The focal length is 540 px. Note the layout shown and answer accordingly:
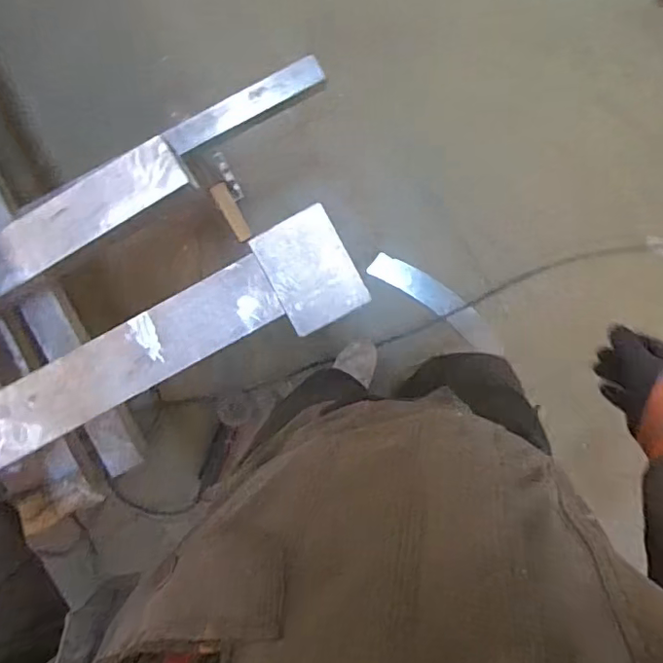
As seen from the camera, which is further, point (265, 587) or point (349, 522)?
point (349, 522)

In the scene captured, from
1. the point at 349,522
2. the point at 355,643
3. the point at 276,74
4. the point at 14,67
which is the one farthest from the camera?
the point at 14,67

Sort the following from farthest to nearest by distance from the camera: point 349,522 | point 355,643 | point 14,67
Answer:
point 14,67 → point 349,522 → point 355,643

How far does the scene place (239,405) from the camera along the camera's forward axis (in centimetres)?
149.1

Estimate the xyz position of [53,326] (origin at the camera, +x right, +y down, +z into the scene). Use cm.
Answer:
(-53.2, -1.3, 101.9)

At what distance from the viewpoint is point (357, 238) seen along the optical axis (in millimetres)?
1477

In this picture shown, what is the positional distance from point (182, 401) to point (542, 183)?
1.134 meters

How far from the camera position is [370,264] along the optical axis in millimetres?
1473

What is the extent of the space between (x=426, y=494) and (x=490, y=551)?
0.051m

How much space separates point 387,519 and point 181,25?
158.8 cm

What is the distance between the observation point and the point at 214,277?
0.765 m

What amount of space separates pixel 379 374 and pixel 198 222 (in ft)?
2.138

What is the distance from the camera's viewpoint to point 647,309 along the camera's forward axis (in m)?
1.509

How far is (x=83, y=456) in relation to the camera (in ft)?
3.370

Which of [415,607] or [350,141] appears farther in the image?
[350,141]

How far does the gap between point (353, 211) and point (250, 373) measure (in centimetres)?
52.3

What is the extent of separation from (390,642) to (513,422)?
2.015 feet

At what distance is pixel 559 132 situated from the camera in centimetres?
146.2

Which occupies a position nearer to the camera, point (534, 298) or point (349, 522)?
point (349, 522)

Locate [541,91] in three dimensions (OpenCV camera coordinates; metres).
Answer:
(0.583, -0.672, 1.462)

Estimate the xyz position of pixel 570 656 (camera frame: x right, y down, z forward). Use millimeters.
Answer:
(99, 134, 248)

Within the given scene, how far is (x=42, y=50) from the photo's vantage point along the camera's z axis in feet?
4.439

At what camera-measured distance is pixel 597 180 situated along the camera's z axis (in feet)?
4.877
